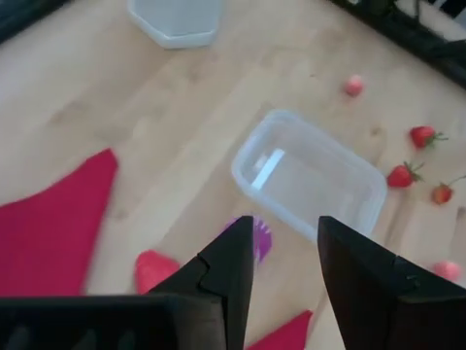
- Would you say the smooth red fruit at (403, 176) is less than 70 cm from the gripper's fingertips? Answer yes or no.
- yes
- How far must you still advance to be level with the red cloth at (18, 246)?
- ~6.1 in
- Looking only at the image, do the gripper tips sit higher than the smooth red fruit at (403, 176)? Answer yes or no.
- no
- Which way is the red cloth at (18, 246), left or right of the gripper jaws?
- left
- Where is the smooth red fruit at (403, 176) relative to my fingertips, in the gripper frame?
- right by 7.4 in, down by 3.5 in, forward by 12.3 in
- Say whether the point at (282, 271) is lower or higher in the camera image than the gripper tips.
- lower
